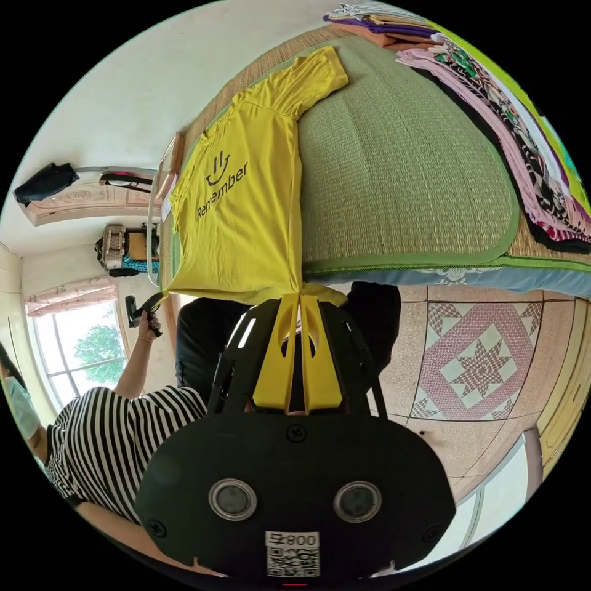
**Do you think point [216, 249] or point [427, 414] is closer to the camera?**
Point [216, 249].

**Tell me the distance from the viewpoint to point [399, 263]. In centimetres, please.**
22.6cm.

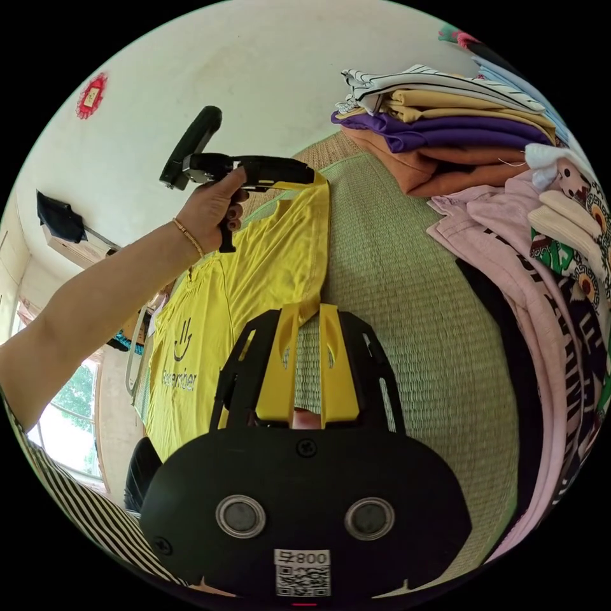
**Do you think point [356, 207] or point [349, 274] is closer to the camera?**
Point [349, 274].

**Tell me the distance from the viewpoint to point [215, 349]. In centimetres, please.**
34.7cm.

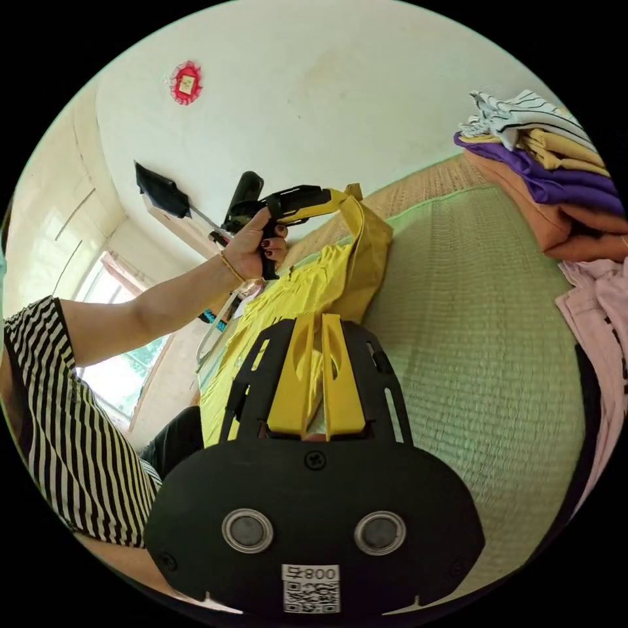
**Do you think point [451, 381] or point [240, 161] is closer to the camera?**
Point [451, 381].

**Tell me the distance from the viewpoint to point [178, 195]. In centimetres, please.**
114.3cm.

